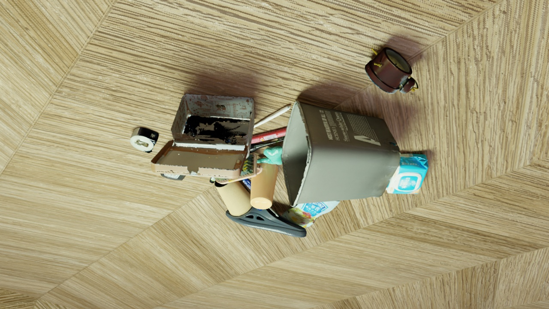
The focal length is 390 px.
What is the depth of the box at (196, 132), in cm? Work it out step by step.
Edges: (152, 158), (247, 157)
Actual size across the view ≈ 20.7 cm
Apparent size = √((247 − 152)² + (158 − 157)²) = 95 px
Distance from the camera = focal length × actual size ÷ apparent size = 390 × 20.7 ÷ 95 = 85.0 cm
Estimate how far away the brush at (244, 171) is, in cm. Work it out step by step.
Edges: (216, 182), (256, 153)
Actual size across the view ≈ 13.5 cm
Apparent size = √((256 − 216)² + (182 − 153)²) = 49 px
Distance from the camera = focal length × actual size ÷ apparent size = 390 × 13.5 ÷ 49 = 107.4 cm
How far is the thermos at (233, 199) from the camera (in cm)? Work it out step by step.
Edges: (215, 182), (250, 209)
Actual size across the view ≈ 13.3 cm
Apparent size = √((250 − 215)² + (209 − 182)²) = 44 px
Distance from the camera = focal length × actual size ÷ apparent size = 390 × 13.3 ÷ 44 = 117.9 cm
